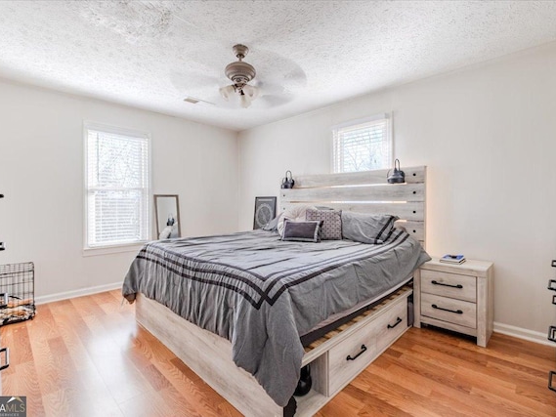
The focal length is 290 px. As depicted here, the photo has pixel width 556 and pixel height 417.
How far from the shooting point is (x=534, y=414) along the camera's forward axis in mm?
1638

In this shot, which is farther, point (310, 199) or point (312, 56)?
point (310, 199)

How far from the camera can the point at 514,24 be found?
2180 mm

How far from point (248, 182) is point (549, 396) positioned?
4443 mm

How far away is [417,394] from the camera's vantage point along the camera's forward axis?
1815 mm

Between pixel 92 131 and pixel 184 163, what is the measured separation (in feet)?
4.23

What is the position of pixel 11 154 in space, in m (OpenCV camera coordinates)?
(-2.91, -0.59, 3.17)

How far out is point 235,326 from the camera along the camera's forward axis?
1.55 metres

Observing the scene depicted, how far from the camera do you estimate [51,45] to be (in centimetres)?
243

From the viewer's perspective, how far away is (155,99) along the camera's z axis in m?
3.71

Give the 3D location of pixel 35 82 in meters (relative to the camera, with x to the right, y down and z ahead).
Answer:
(-2.68, -1.39, 3.21)

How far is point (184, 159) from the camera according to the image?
4.63 m

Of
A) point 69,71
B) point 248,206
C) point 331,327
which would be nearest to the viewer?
point 331,327

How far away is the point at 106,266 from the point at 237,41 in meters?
3.26

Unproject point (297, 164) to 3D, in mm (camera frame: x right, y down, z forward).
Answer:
(294, -667, 4435)

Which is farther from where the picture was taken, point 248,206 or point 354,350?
point 248,206

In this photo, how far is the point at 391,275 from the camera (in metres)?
2.36

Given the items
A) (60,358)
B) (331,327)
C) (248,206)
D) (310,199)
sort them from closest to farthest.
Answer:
(331,327) → (60,358) → (310,199) → (248,206)

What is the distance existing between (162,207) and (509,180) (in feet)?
13.7

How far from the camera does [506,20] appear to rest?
212 centimetres

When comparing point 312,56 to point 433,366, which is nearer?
point 433,366

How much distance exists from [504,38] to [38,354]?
446cm

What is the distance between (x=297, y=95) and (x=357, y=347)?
2852mm
